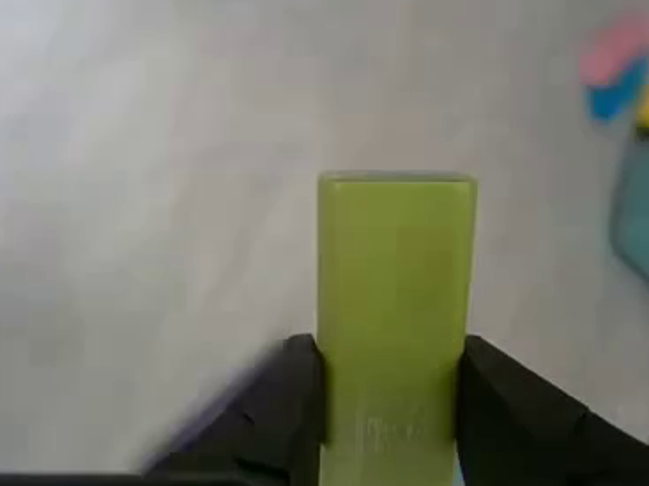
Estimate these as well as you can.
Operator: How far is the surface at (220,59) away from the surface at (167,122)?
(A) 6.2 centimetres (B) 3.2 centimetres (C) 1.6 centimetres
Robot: B
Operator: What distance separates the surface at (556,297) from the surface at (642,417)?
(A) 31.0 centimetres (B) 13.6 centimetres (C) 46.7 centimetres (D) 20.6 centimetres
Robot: D
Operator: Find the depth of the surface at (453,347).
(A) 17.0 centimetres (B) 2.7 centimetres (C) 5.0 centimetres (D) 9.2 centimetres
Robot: D
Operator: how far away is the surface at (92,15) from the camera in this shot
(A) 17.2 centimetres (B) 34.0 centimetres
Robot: A
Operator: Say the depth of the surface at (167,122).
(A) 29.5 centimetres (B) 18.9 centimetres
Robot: B
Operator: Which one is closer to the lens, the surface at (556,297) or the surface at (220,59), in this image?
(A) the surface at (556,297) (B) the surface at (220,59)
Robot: B
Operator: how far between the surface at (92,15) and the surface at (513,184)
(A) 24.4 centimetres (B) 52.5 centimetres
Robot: A
